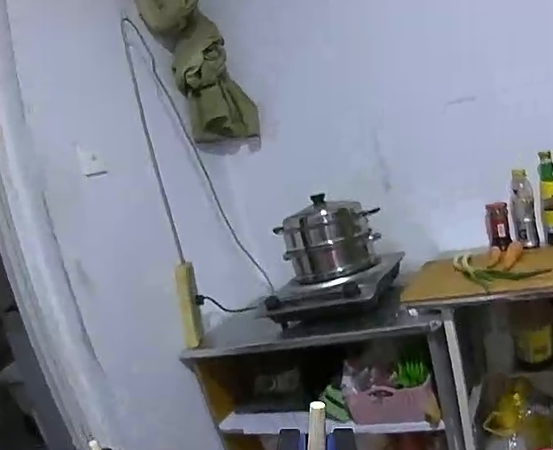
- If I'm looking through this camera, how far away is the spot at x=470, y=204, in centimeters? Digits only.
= 138.4
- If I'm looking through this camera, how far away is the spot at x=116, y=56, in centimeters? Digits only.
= 136.9
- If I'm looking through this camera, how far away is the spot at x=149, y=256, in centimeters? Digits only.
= 133.2
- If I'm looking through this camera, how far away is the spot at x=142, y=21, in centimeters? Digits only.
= 148.9
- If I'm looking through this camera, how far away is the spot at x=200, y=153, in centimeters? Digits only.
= 164.8
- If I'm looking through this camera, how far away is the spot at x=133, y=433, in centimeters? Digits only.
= 116.3
